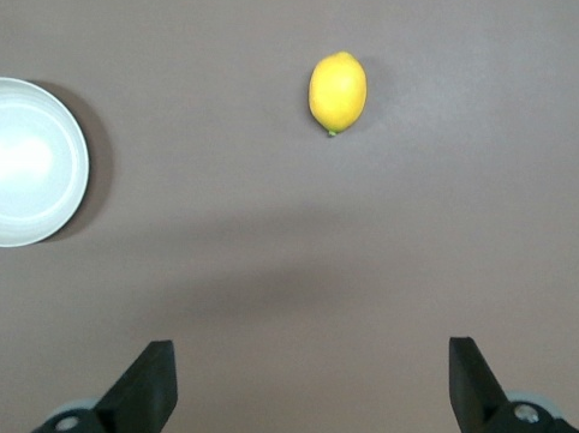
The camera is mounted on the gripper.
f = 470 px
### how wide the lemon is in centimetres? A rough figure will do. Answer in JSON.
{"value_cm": 6}

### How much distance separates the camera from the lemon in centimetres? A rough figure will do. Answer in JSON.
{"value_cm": 50}

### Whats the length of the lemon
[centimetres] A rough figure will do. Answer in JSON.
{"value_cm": 9}

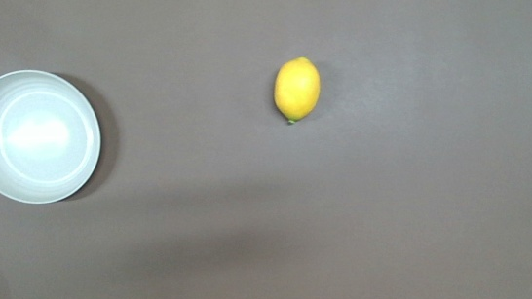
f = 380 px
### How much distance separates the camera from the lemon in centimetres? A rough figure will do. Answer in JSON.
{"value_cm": 52}

